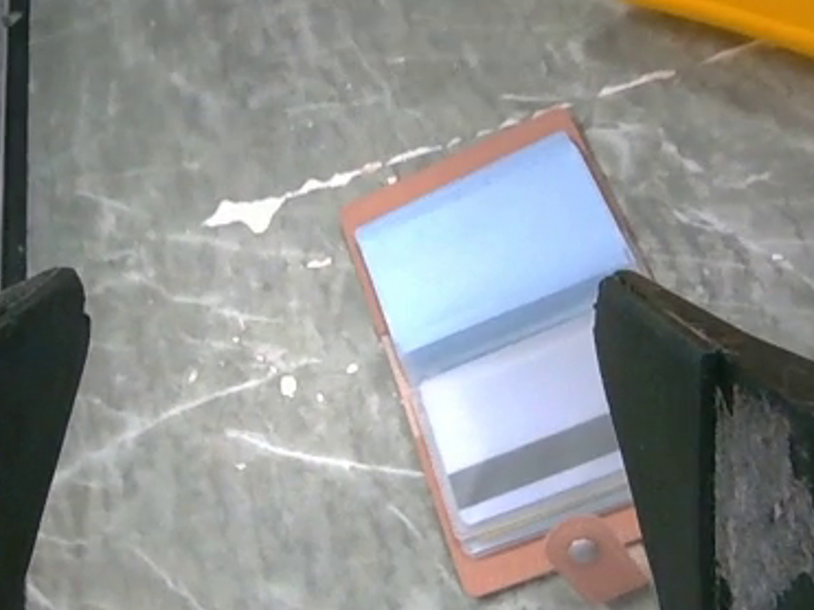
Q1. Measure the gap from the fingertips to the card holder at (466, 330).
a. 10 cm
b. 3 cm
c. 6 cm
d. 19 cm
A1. d

